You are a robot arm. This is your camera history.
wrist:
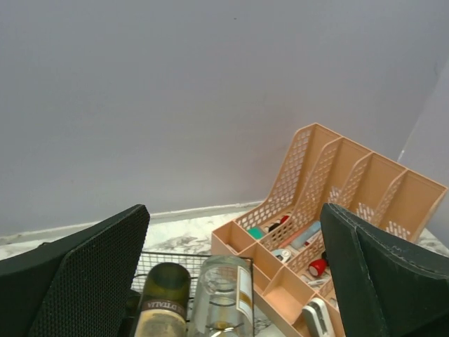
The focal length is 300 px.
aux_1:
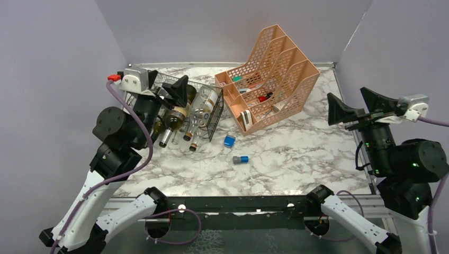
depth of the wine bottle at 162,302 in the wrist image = 434mm
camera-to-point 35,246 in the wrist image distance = 724mm
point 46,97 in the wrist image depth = 602mm
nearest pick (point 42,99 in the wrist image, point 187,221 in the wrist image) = point 42,99 in the wrist image
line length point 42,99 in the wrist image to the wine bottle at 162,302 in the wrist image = 443mm
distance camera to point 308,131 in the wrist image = 742mm
